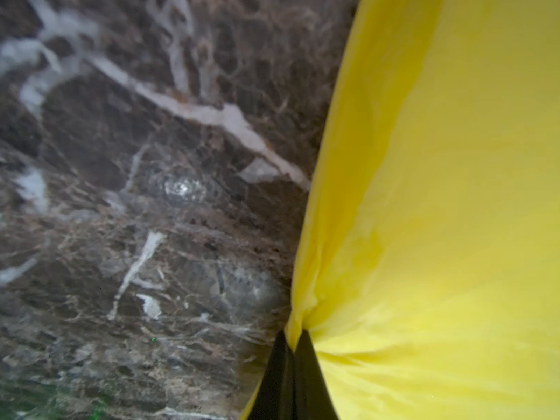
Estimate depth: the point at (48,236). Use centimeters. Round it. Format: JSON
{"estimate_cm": 9}
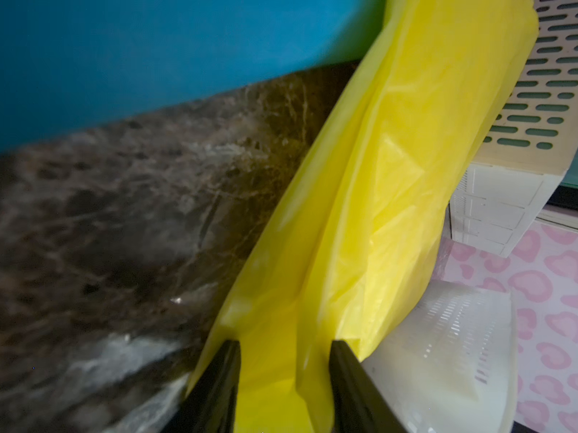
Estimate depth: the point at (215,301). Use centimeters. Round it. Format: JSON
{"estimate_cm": 9}
